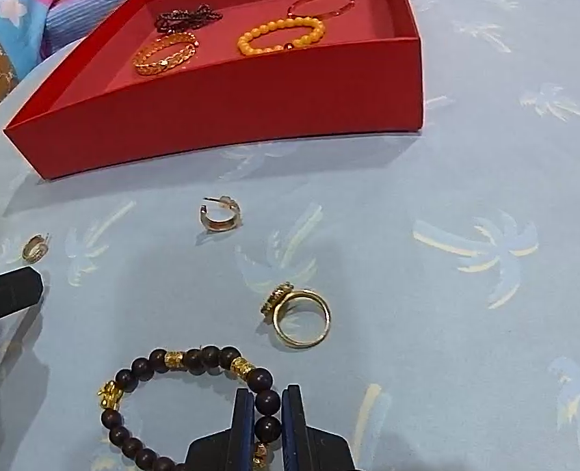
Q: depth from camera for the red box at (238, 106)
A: 19.8cm.
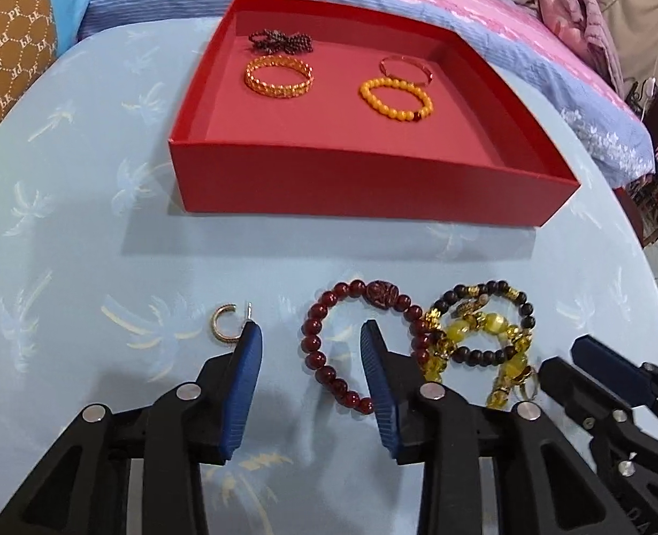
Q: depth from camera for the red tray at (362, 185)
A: 15.3cm.
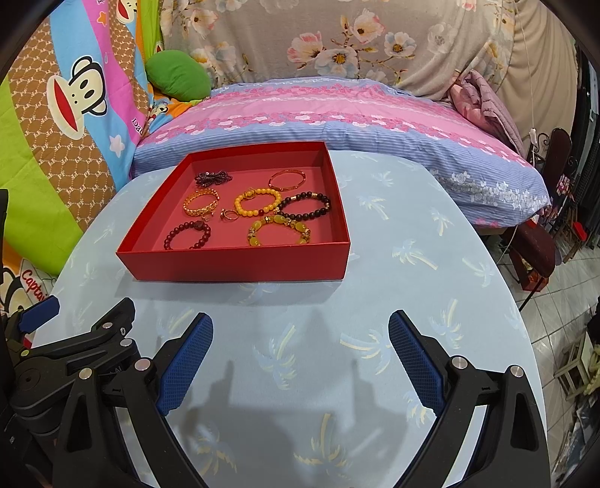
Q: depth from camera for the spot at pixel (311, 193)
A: 31.2cm.
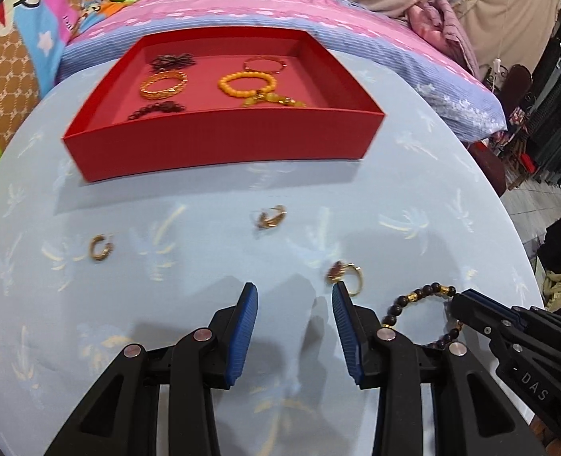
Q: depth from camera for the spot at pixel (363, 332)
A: 7.9cm.
